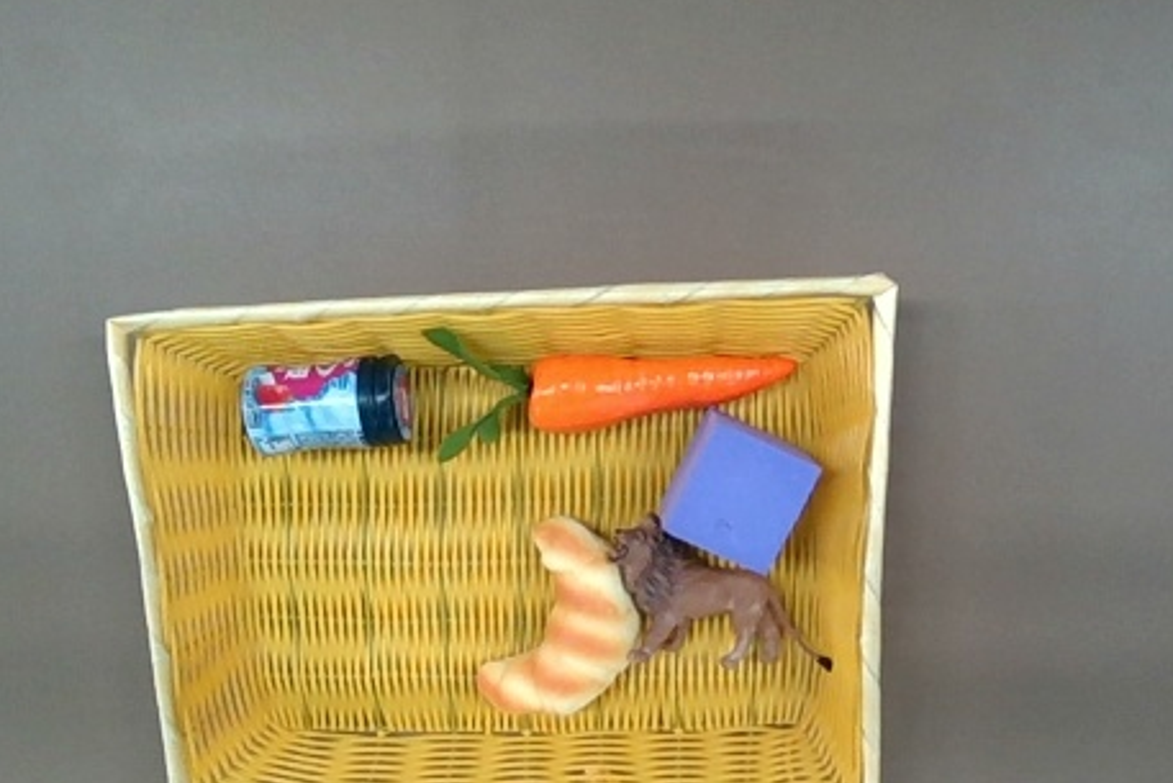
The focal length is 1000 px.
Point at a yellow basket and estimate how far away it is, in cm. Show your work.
Location: (491, 304)
Opposite edges: (143, 583), (882, 556)
Size in the image = sqrt((882 - 143)^2 + (583 - 556)^2) = 739 px
True size ≈ 37.9 cm
Depth = focal length * true size / size in the image = 1000 * 37.9 / 739 = 51.3 cm
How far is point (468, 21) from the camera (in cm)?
51.9
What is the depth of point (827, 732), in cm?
55.4
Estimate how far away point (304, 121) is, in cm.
53.0
